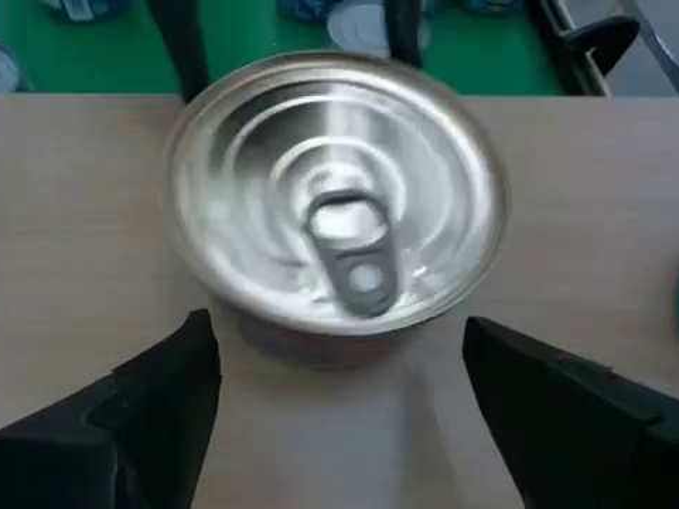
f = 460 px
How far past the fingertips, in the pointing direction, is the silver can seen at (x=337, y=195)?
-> 0.5 inches
